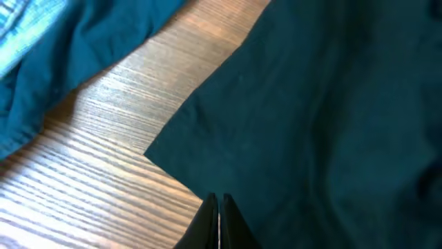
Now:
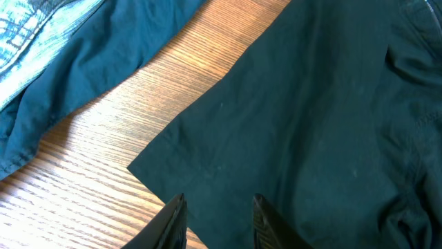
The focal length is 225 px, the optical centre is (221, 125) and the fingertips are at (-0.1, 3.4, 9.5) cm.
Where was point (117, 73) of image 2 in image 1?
[124, 43]
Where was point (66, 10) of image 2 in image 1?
out of view
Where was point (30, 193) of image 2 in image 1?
[37, 171]
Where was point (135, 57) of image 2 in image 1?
[144, 24]
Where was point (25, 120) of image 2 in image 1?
[25, 94]
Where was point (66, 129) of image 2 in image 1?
[71, 105]
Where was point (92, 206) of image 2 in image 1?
[101, 187]
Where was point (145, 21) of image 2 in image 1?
out of view
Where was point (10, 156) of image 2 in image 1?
[10, 133]
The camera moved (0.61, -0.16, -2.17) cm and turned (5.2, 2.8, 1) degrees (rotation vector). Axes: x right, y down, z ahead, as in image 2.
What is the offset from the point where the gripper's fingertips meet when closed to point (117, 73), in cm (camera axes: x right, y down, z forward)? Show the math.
In image 1: (124, 43)
Lens distortion: small
Corrected for the turn = (124, 43) rotated by (-5.2, -2.8, -1) degrees = (112, 66)
Disparity in y = 66 - 73 = -7 px, too small to triangulate
Depth by eye ≈ 21.0 cm
Right of the camera = (x - centre x) × depth / focal length = (117 - 221) × 21.0 / 225 = -9.7 cm
Down from the camera = (y - centre y) × depth / focal length = (73 - 125) × 21.0 / 225 = -4.9 cm
From the fingertips = (right, down, depth) - fingertips = (-9.7, -4.9, 21.0) - (-0.1, 3.4, 9.5) = (-9.6, -8.3, 11.5) cm
Would closing now pinch that exact spot? no
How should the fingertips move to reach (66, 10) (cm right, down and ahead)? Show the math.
In image 1: out of view, so can't triangulate
Depth by eye ≈ 18.1 cm
Right of the camera = (x - centre x) × depth / focal length = (66 - 221) × 18.1 / 225 = -12.5 cm
Down from the camera = (y - centre y) × depth / focal length = (10 - 125) × 18.1 / 225 = -9.3 cm
From the fingertips = (right, down, depth) - fingertips = (-12.5, -9.3, 18.1) - (-0.1, 3.4, 9.5) = (-12.4, -12.7, 8.6) cm
Would closing now pinch that exact spot? no
